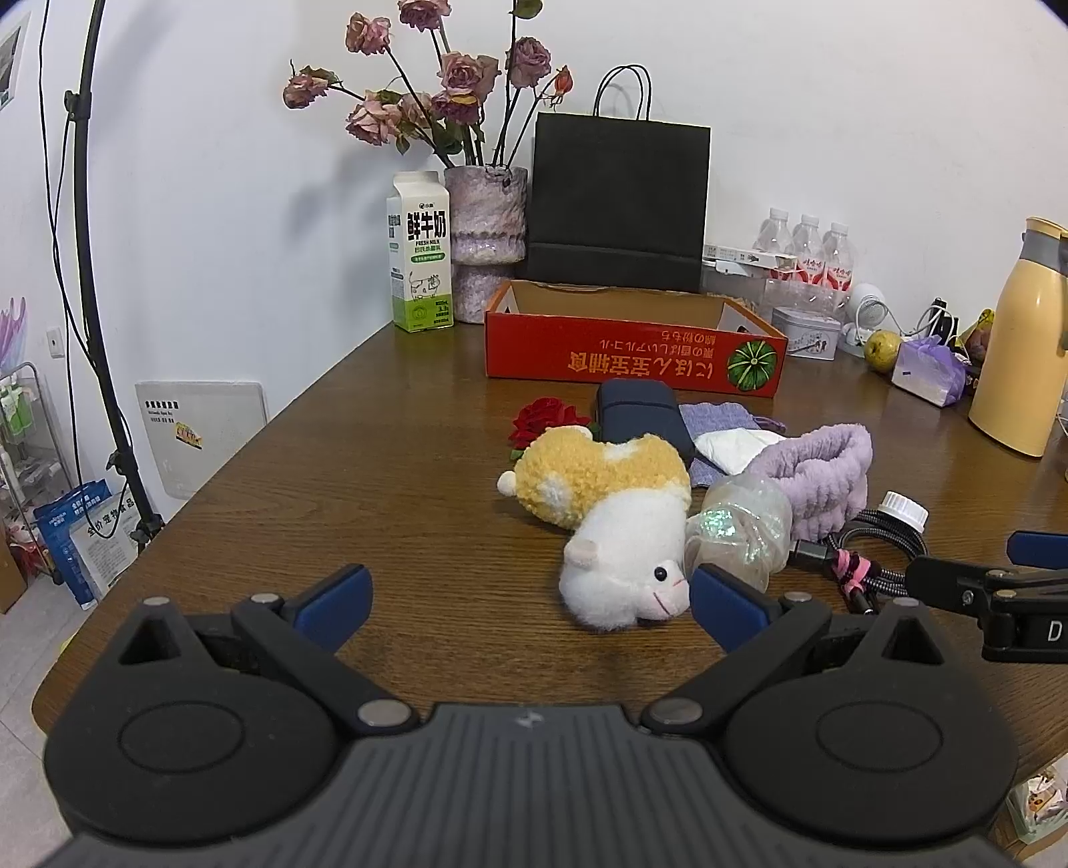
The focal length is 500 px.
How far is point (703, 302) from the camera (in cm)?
69.3
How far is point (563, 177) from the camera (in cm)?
64.4
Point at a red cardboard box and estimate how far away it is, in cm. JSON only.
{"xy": [543, 332], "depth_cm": 50.3}
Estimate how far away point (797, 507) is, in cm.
25.4
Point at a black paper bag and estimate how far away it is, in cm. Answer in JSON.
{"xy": [617, 188], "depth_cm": 64.3}
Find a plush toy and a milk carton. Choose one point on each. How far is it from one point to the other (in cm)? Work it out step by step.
Plush toy: pixel (565, 471), depth ≈ 27.8 cm
Milk carton: pixel (417, 209), depth ≈ 62.7 cm
Gap across the image ≈ 38.6 cm
Depth gap = 62.7 − 27.8 = 34.9 cm
Distance = √(gap across the image² + depth gap²) = √(38.6² + 34.9²) = 52.0 cm
